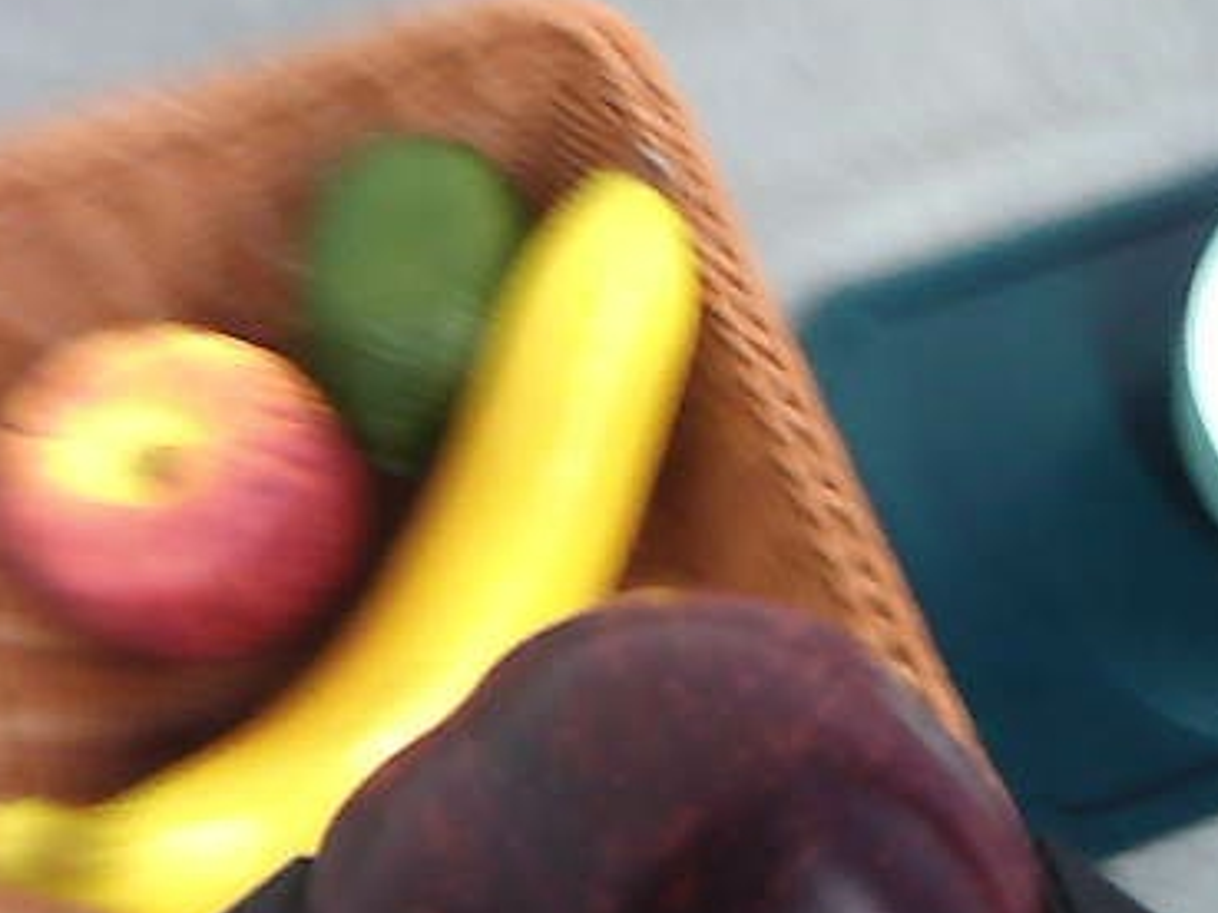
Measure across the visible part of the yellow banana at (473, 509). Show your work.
Actual size: about 17.9 cm
Edges: (86, 905), (697, 281)
Apparent size = sqrt((697 - 86)^2 + (905 - 281)^2) = 873 px
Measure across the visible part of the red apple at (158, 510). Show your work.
Actual size: about 6.8 cm
Edges: (58, 611), (297, 372)
Apparent size = sqrt((297 - 58)^2 + (611 - 372)^2) = 338 px
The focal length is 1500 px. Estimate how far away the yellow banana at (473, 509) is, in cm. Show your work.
Distance = focal length * actual size / apparent size = 1500 * 17.9 / 873 = 30.8 cm
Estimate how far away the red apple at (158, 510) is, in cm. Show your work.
Distance = focal length * actual size / apparent size = 1500 * 6.8 / 338 = 30.2 cm
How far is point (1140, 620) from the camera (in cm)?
37.4
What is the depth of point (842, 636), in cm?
11.4
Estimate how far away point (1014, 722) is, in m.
0.363
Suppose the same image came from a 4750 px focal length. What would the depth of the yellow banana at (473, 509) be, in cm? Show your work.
Distance = focal length * actual size / apparent size = 4750 * 17.9 / 873 = 97.4 cm
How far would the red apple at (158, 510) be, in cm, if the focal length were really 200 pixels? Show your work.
Distance = focal length * actual size / apparent size = 200 * 6.8 / 338 = 4.0 cm
